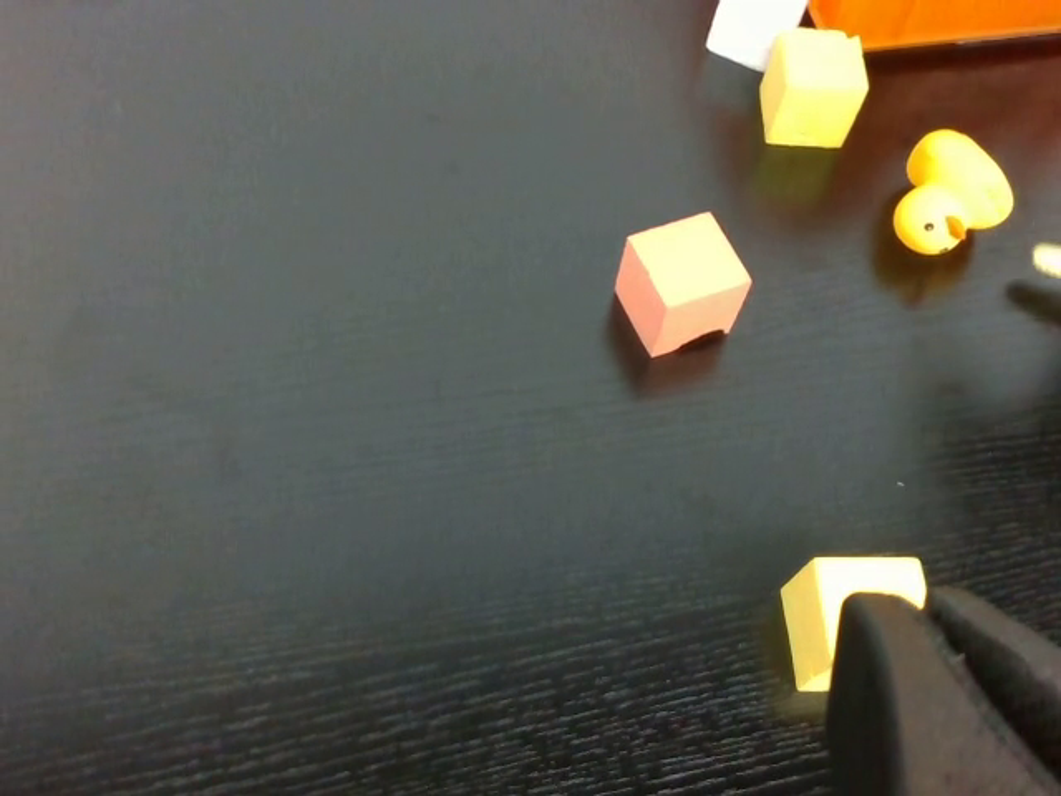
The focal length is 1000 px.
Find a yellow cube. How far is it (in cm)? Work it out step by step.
Pixel: (816, 83)
Opposite edges: (761, 87), (867, 87)
Span in pixels = 867 − 761 = 106 px
Real span ≈ 5.3 cm
Depth = focal length × real span ÷ span in pixels = 1000 × 5.3 ÷ 106 = 50.0 cm
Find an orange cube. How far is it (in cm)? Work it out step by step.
Pixel: (683, 282)
Opposite edges: (621, 303), (739, 264)
Span in pixels = √((739 − 621)² + (303 − 264)²) = 124 px
Real span ≈ 5.3 cm
Depth = focal length × real span ÷ span in pixels = 1000 × 5.3 ÷ 124 = 42.7 cm
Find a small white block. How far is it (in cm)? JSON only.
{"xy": [746, 25], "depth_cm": 50.1}
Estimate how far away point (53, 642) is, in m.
0.346
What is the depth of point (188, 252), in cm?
43.4
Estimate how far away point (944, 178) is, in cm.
44.3
